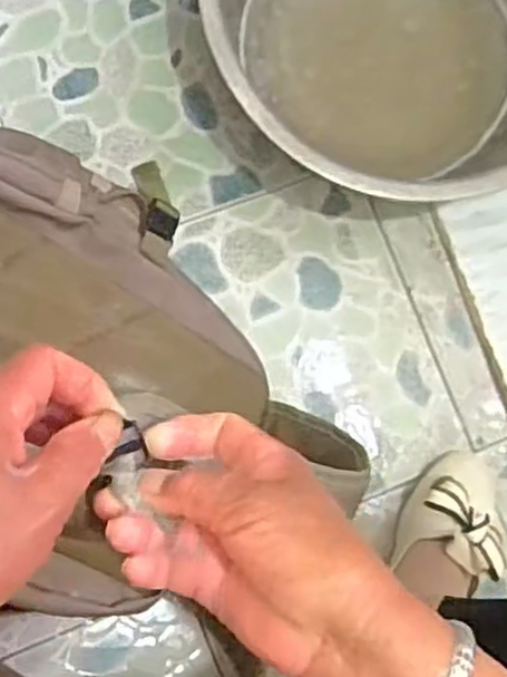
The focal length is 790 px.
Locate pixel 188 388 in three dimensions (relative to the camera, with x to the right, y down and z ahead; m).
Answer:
(-0.058, 0.045, 0.702)

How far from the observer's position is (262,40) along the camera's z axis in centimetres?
79.0

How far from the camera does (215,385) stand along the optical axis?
0.70 metres

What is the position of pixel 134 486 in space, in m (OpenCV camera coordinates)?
(-0.049, 0.061, 0.316)

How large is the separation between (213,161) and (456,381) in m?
0.31

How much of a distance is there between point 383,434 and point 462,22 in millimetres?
405

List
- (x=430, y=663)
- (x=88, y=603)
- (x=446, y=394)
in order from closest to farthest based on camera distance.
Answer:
(x=430, y=663)
(x=88, y=603)
(x=446, y=394)

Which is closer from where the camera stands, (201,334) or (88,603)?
(88,603)

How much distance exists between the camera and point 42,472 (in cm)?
26.8

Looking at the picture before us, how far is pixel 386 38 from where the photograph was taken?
0.81 meters

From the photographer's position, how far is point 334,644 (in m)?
0.28

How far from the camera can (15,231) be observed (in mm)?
674

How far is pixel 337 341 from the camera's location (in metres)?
0.76

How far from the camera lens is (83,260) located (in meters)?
0.69

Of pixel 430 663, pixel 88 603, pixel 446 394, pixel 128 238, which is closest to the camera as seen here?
pixel 430 663

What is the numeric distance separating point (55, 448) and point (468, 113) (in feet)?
2.15

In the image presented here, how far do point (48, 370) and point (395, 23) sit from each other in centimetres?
64.1

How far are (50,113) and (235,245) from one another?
0.21 m

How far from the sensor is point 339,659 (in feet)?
0.91

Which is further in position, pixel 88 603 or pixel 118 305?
pixel 118 305

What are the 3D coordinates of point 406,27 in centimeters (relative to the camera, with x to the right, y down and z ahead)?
(14.0, -29.1, 81.9)

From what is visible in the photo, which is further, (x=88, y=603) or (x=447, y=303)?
(x=447, y=303)

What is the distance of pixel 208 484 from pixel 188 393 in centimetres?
40.2
